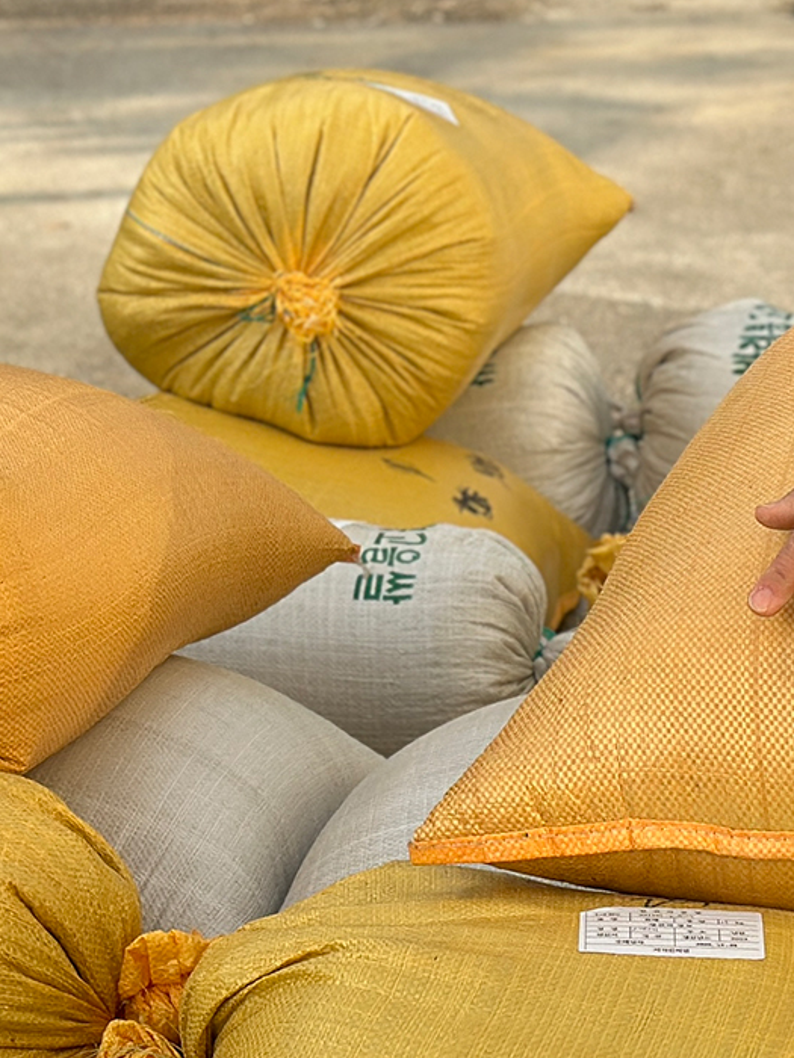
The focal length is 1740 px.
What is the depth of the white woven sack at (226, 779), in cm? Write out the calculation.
Edges: (142, 928), (366, 746)
Physical span: about 24.4 cm
Span in the image = sqrt((366 - 142)^2 + (928 - 746)^2) = 289 px
Depth = focal length * physical span / span in the image = 1740 * 24.4 / 289 = 146.9 cm
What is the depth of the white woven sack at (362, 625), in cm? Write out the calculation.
Edges: (182, 650), (538, 650)
Physical span: about 37.6 cm
Span in the image = 538 - 182 = 356 px
Depth = focal length * physical span / span in the image = 1740 * 37.6 / 356 = 183.8 cm
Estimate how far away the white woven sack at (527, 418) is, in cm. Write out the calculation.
Edges: (442, 415), (624, 527)
Physical span: about 29.7 cm
Span in the image = sqrt((624 - 442)^2 + (527 - 415)^2) = 214 px
Depth = focal length * physical span / span in the image = 1740 * 29.7 / 214 = 241.5 cm
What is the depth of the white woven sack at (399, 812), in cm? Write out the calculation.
Edges: (283, 907), (523, 698)
Physical span: about 25.9 cm
Span in the image = sqrt((523 - 283)^2 + (907 - 698)^2) = 318 px
Depth = focal length * physical span / span in the image = 1740 * 25.9 / 318 = 141.7 cm
